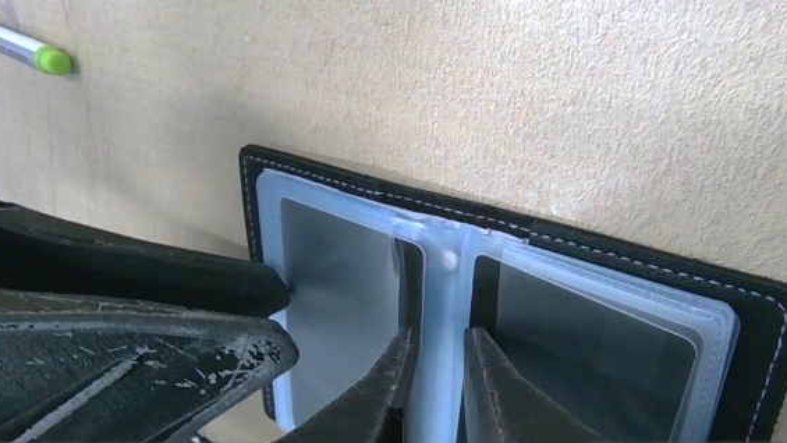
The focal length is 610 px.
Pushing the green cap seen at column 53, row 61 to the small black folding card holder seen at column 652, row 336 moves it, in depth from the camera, closer
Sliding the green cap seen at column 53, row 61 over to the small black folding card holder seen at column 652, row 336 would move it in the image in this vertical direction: down.
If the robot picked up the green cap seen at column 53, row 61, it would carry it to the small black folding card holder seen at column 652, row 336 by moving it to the right in the frame.
